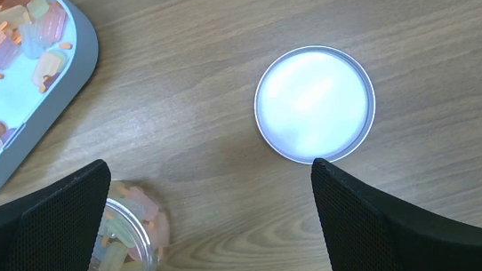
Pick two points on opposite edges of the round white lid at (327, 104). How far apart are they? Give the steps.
Physical size ≈ 8.7 cm
Edges: (254, 104), (375, 104)
Apparent size = 375 − 254 = 121 px
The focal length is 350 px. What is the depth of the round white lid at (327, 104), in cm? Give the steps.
Depth = focal length × physical size / apparent size = 350 × 8.7 / 121 = 25.2 cm
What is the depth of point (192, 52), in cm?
27.3
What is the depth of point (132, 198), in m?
0.27
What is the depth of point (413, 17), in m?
0.25
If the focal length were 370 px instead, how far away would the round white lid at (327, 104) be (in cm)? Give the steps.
Depth = focal length × physical size / apparent size = 370 × 8.7 / 121 = 26.6 cm
